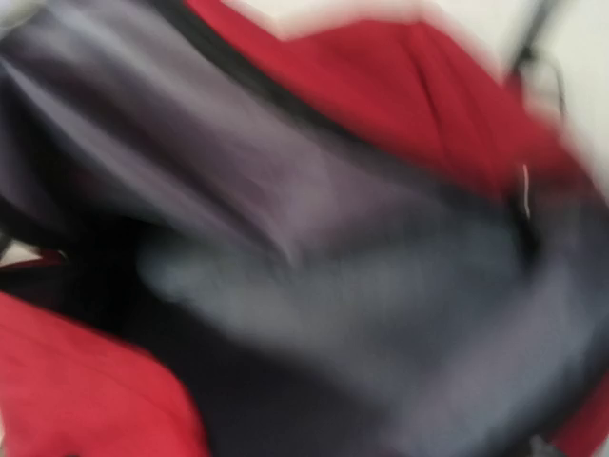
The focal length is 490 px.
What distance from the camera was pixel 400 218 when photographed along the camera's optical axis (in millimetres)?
256

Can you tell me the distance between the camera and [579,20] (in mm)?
375

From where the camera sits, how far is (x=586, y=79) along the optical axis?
0.34 metres

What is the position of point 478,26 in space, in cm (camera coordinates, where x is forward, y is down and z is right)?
(40.8, -18.4, 16.2)

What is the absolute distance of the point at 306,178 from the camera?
9.93 inches

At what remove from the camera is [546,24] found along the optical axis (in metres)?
0.38

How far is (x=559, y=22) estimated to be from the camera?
1.249 feet

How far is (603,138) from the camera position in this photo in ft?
1.00

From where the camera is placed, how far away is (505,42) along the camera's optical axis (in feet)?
1.27

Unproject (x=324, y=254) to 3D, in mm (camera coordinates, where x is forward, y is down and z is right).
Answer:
(258, 14, 13)

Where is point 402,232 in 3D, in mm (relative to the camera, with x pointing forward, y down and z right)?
(255, 2, 55)

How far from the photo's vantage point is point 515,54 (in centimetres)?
37.4
